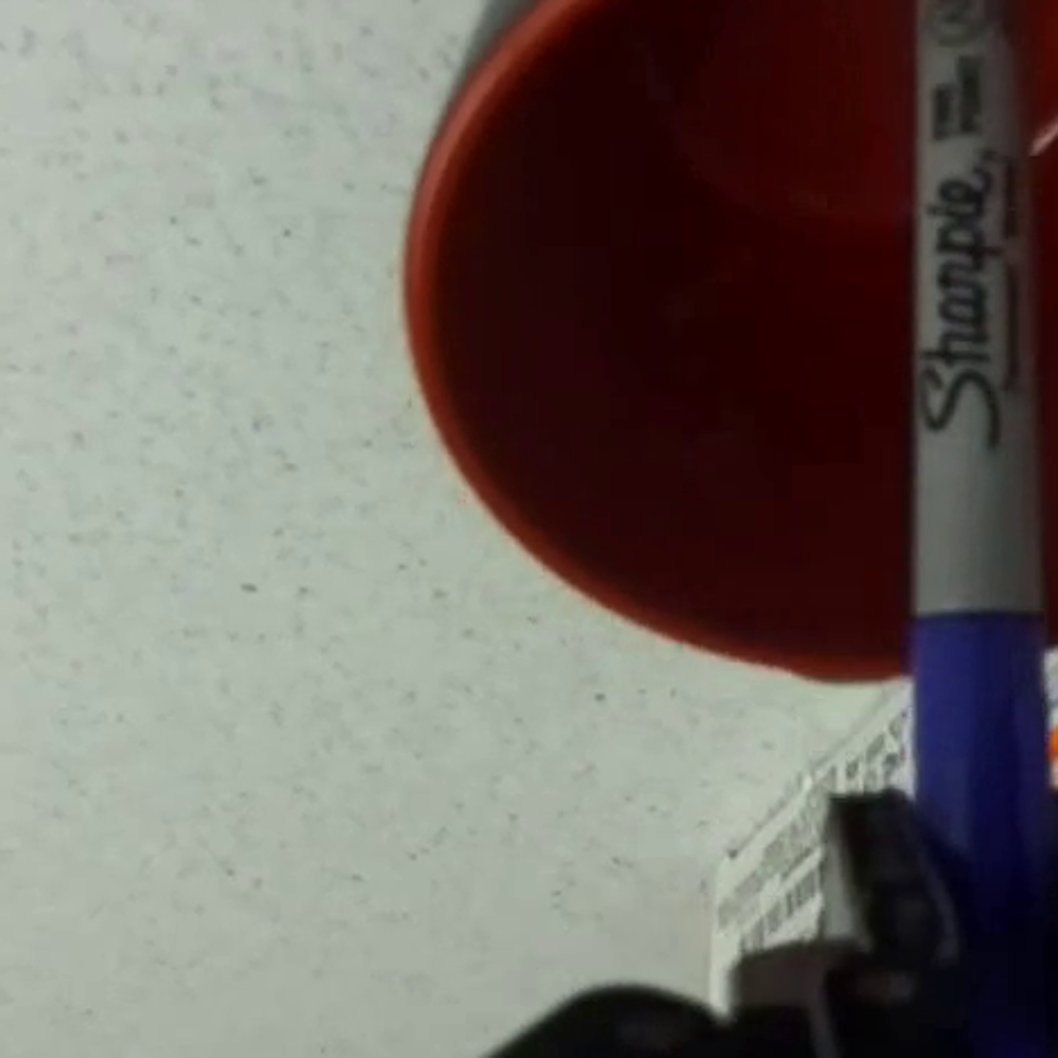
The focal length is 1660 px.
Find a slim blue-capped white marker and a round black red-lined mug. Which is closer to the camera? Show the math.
Slim blue-capped white marker: pixel (973, 638), depth ~ 15.7 cm
Round black red-lined mug: pixel (661, 193), depth ~ 21.4 cm
Depths: 15.7 < 21.4
Closer: slim blue-capped white marker
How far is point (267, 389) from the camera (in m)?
0.270
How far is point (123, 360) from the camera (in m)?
0.268
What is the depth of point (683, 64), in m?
0.211
